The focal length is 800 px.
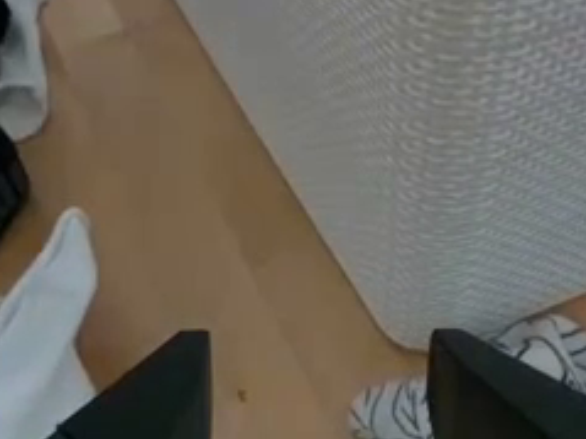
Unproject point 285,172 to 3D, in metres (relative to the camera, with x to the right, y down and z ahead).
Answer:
(-0.004, -0.023, 0.393)

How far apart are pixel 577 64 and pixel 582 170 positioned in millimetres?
54

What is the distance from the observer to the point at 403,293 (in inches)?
11.70

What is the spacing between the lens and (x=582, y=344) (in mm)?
309

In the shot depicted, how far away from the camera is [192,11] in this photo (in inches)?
18.30

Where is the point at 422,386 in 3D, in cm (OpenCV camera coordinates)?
(4.9, 6.3, 30.3)

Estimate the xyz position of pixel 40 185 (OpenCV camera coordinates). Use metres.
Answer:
(-0.133, -0.018, 0.412)

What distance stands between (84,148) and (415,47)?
266 mm

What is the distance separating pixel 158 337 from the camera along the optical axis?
0.346 m

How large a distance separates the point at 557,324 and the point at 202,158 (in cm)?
19.8

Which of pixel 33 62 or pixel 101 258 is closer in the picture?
pixel 101 258

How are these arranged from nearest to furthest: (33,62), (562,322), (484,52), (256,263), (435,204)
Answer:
(484,52)
(435,204)
(562,322)
(256,263)
(33,62)

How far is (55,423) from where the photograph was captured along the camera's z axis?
283 mm

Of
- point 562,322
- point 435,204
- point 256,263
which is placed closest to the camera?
point 435,204

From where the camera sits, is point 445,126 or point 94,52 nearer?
point 445,126

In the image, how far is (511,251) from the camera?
28.6 centimetres

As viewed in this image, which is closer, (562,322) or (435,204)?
(435,204)

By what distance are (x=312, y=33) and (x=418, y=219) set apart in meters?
0.072

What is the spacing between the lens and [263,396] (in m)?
0.325

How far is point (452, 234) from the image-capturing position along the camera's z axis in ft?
0.862

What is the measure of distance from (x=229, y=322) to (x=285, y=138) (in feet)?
0.287

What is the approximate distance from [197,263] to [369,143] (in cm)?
14.0

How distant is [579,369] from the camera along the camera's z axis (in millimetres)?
294
